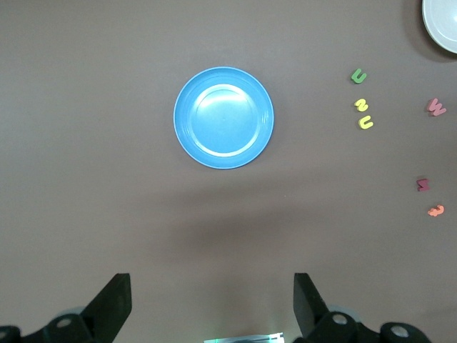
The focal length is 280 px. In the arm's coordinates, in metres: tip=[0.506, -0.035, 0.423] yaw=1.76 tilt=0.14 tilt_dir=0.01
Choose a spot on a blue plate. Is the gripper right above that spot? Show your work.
Blue plate: at (224, 118)
Going straight down, the gripper lands at: (230, 159)
Gap right in the image ≈ -0.012 m
Gap up in the image ≈ 0.083 m
Image right, in the arm's axes = (cos(yaw), sin(yaw)) = (cos(1.76), sin(1.76)) = (-0.188, 0.982)
Image up, in the arm's axes = (-sin(yaw), cos(yaw)) = (-0.982, -0.188)
Move = gap right × image right + gap up × image up = -0.012 × (-0.188, 0.982) + 0.083 × (-0.982, -0.188) = (-0.079, -0.027) m
New position = tip + move = (0.506, -0.035) + (-0.079, -0.027) = (0.427, -0.062) m
Distance to move = √((-0.079)² + (-0.027)²) = 0.083 m
Lined up (within 0.02 m)? 0.083 ≥ 0.02, so no
